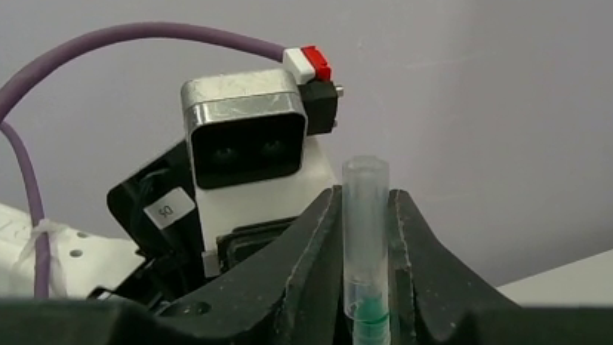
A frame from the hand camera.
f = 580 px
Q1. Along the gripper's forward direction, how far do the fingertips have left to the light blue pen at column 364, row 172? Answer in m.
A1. 0.005m

